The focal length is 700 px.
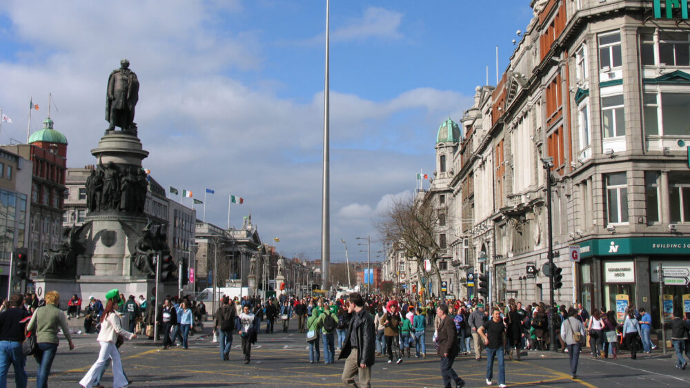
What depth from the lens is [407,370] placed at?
18.4m

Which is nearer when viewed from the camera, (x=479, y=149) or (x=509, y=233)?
(x=509, y=233)

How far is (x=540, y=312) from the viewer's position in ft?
89.1

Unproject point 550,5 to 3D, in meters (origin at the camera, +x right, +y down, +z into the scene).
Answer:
(12.04, -11.03, 41.00)

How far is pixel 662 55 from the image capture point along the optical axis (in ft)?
103

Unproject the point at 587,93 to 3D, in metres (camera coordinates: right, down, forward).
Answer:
(11.38, -4.71, 32.81)

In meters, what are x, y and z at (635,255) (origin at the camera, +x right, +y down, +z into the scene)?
(12.60, 2.65, 30.30)

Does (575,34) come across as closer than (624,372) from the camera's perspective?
No

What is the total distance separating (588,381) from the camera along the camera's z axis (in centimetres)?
1620

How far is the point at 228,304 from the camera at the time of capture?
65.2ft

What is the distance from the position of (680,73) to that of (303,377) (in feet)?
77.4

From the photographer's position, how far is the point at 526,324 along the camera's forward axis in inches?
1049

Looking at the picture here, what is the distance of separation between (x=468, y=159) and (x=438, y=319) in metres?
56.9

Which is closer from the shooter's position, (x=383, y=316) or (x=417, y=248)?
(x=383, y=316)

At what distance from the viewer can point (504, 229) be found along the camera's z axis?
177 feet

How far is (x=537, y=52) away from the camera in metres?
43.9

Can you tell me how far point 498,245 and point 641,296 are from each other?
2655cm

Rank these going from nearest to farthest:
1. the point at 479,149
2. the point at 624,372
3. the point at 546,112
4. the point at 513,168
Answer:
the point at 624,372
the point at 546,112
the point at 513,168
the point at 479,149

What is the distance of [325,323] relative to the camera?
20.0 metres

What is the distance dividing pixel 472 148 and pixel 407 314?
5228cm

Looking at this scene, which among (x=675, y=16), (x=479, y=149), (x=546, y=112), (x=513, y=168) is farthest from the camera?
(x=479, y=149)

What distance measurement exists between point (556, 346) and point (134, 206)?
1853cm

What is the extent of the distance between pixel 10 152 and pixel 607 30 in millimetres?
60077
